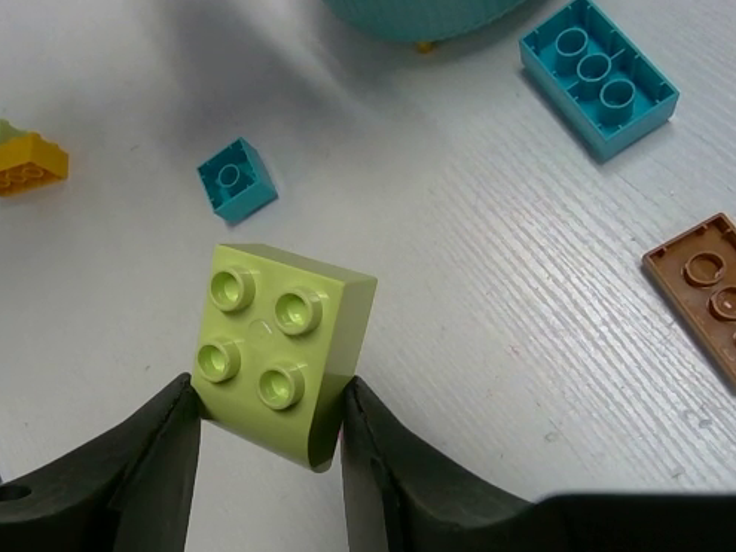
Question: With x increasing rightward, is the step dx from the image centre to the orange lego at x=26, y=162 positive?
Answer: no

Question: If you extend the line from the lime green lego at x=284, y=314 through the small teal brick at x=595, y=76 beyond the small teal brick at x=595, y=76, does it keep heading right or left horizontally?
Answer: right

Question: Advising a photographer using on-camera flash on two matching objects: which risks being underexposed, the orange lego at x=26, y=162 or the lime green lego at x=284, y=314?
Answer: the orange lego

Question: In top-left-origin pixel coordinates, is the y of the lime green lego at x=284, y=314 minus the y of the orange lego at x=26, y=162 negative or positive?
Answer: positive

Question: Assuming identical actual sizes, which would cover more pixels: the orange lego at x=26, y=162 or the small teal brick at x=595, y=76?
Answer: the small teal brick

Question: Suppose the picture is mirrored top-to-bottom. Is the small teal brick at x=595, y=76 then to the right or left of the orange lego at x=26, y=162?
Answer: right

